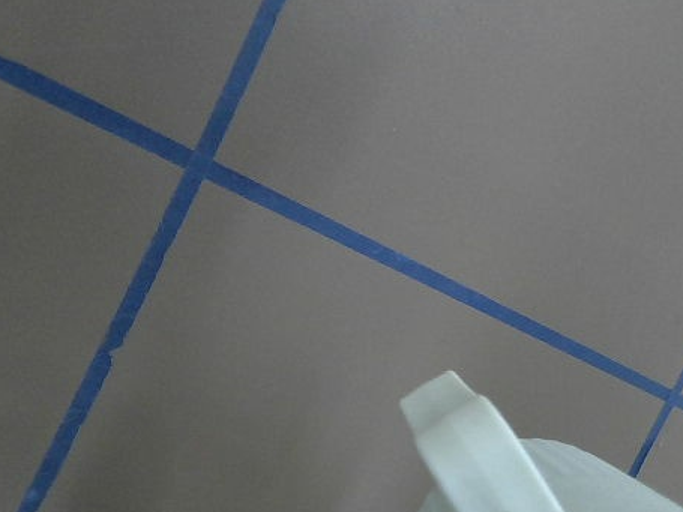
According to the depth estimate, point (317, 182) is 37.6 cm from the camera.
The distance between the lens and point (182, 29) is 33.7 cm.
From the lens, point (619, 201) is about 45.3 cm away.
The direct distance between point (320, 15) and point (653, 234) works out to 27.4 cm.
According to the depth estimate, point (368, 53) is 37.1 cm from the camera.
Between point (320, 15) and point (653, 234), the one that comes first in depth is point (320, 15).
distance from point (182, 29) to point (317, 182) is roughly 9.8 cm
